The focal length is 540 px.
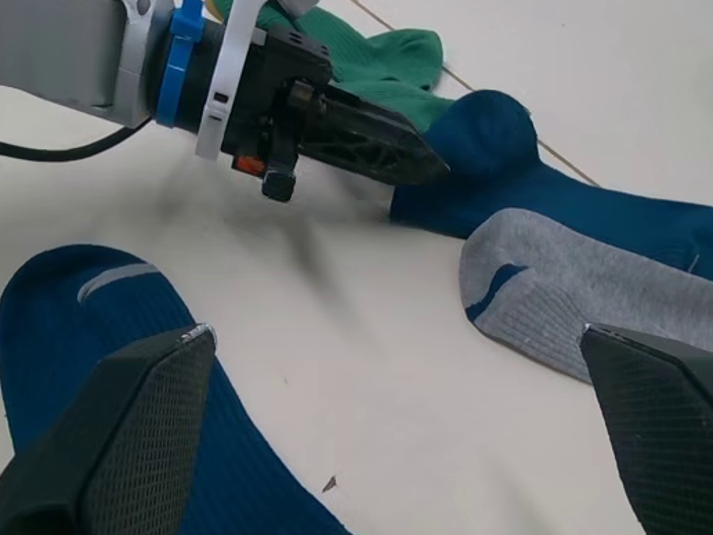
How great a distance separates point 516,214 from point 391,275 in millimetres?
67

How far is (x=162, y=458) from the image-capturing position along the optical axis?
76 millimetres

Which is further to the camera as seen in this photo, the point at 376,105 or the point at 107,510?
the point at 376,105

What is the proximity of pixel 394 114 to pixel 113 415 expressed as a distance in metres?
0.214

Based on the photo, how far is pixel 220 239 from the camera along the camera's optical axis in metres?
0.265

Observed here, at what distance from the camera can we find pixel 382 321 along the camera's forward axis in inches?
9.28

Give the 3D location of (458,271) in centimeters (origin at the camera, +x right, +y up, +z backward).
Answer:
(4.8, -0.2, -25.8)

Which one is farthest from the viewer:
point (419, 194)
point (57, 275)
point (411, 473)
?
point (419, 194)

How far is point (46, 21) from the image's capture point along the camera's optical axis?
200 millimetres

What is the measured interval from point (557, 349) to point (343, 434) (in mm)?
96

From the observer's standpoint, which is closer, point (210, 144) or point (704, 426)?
point (704, 426)

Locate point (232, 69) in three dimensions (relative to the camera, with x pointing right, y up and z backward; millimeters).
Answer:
(-48, 76, -210)

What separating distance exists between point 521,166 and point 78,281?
8.97 inches

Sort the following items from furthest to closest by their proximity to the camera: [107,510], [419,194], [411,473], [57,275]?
1. [419,194]
2. [57,275]
3. [411,473]
4. [107,510]

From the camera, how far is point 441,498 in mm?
184

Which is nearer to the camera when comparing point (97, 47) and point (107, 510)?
point (107, 510)

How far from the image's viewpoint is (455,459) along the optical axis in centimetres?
19.3

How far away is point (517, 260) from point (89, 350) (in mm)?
183

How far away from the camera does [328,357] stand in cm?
22.1

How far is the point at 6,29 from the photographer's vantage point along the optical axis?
0.198 metres

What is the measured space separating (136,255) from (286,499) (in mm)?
139

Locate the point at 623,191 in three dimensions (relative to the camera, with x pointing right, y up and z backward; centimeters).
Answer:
(15.3, 4.3, -30.8)

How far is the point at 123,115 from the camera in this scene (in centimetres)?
22.5
